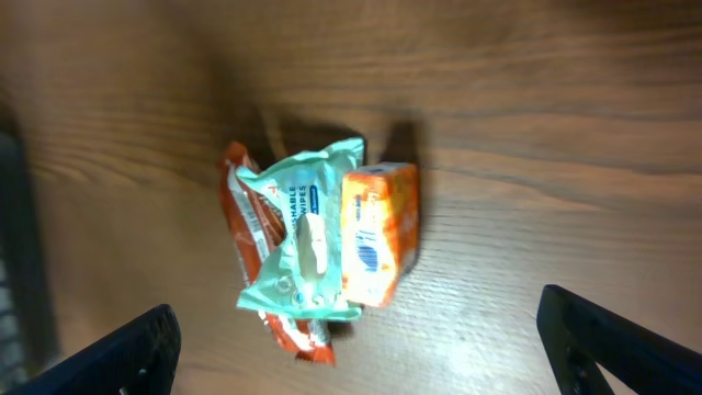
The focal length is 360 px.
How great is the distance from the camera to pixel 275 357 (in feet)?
1.01

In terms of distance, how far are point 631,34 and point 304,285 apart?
0.22 metres

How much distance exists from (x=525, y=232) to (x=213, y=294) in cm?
26.6

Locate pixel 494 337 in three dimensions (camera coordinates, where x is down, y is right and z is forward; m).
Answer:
(0.090, 0.093, 0.224)

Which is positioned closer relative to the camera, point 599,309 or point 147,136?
point 599,309

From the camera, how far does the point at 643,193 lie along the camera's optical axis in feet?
0.58

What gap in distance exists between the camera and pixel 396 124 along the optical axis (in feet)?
0.73

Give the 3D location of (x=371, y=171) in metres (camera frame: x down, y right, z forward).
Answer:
(-0.013, 0.012, 0.188)

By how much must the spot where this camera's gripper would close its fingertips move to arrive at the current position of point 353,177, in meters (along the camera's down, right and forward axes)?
(-0.045, 0.003, 0.092)

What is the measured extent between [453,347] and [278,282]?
0.12 m

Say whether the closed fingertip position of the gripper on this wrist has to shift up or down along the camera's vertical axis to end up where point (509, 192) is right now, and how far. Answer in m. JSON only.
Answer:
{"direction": "up", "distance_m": 0.037}

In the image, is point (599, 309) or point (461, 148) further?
point (461, 148)

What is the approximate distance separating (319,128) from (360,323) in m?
0.14

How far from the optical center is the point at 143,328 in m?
0.08

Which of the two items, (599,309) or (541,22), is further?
(541,22)

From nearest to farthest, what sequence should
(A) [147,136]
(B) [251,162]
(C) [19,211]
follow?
(B) [251,162] < (A) [147,136] < (C) [19,211]

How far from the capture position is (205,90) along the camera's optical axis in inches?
11.11

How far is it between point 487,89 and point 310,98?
0.11 m

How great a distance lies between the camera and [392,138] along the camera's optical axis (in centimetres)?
22.6

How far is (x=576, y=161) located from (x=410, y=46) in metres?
0.11

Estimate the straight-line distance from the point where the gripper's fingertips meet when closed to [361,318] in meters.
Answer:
0.18

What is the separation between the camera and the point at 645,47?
16.6 cm

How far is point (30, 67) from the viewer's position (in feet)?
1.24

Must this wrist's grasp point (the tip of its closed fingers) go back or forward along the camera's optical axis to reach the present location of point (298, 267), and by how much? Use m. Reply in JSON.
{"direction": "forward", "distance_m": 0.130}

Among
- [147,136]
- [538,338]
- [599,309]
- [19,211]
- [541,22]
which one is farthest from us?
[19,211]

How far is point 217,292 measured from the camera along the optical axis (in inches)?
12.70

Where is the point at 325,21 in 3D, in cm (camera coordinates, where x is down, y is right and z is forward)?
(-11.3, -1.5, 22.9)
